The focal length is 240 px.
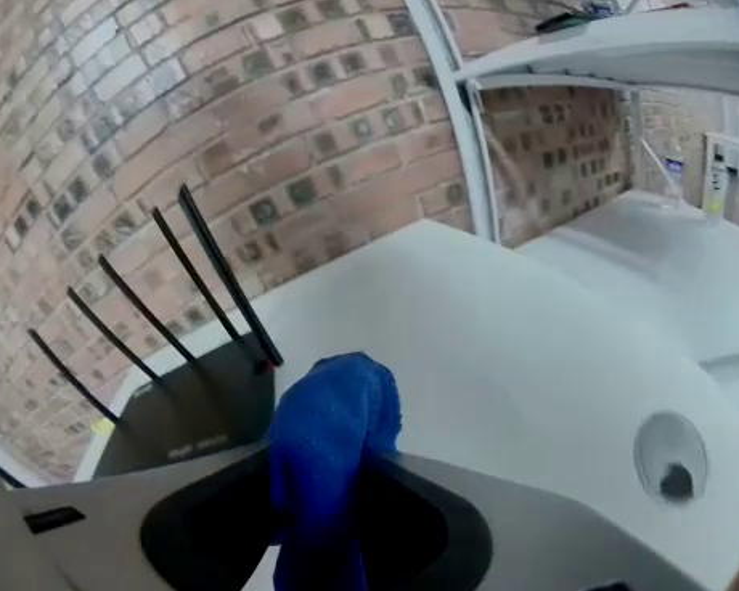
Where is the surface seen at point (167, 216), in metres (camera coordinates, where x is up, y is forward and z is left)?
(0.164, 0.358, 0.374)

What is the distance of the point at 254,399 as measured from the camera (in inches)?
7.29

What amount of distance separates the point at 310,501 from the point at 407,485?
0.120 ft

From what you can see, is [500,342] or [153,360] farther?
[153,360]

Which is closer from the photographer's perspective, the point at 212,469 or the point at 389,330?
the point at 212,469

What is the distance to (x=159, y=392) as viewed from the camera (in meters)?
0.228

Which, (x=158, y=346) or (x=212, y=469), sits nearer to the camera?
(x=212, y=469)

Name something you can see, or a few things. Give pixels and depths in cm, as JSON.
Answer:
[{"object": "bunched blue cloth", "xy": [331, 447], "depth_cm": 7.9}]

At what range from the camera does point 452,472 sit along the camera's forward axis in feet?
0.234

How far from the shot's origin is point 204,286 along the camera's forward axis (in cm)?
25.9

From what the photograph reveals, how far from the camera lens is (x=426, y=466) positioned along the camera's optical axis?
0.076m

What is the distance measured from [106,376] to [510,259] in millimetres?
959

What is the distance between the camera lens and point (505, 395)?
0.575 feet

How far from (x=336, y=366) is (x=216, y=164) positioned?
453 mm

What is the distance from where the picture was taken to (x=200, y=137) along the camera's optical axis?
0.329 meters

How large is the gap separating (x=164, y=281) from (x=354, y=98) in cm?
52.6

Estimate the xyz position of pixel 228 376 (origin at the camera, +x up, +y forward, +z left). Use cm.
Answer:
(-8.5, 21.8, 14.6)

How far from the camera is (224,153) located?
1.172 feet
